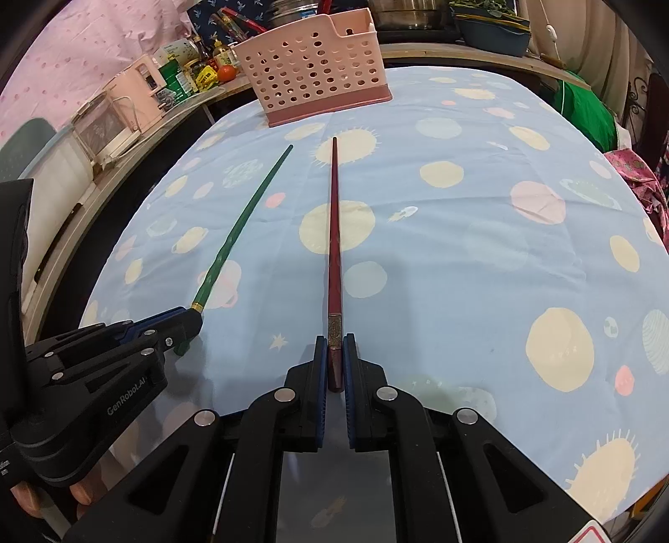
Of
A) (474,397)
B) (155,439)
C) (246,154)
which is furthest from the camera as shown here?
(246,154)

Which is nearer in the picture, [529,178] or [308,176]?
[529,178]

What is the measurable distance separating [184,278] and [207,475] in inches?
7.21

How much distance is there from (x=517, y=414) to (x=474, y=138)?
0.759 ft

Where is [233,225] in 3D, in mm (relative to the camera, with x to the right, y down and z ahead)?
(-90, -49, 211)

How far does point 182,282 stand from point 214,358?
85 mm

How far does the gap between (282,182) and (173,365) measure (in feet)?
0.592

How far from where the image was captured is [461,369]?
106 mm

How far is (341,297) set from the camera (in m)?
0.143

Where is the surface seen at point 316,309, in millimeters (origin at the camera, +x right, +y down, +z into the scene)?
(-11, 16, 145)

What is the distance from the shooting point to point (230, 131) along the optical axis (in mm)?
384

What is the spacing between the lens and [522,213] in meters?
0.139

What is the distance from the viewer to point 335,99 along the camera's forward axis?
289 mm

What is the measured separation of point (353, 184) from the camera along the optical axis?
19.6 centimetres

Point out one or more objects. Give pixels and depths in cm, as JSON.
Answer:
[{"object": "red chopstick", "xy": [335, 234], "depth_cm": 16.6}]

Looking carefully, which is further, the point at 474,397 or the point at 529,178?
the point at 529,178

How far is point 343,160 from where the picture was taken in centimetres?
21.9

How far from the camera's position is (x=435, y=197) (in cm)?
16.6
